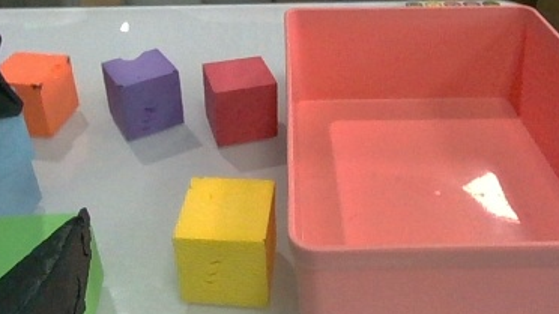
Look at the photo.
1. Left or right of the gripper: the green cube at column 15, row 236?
left
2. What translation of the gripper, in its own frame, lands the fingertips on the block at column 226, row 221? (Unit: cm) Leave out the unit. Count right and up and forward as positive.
-3.4, -20.1, 22.0
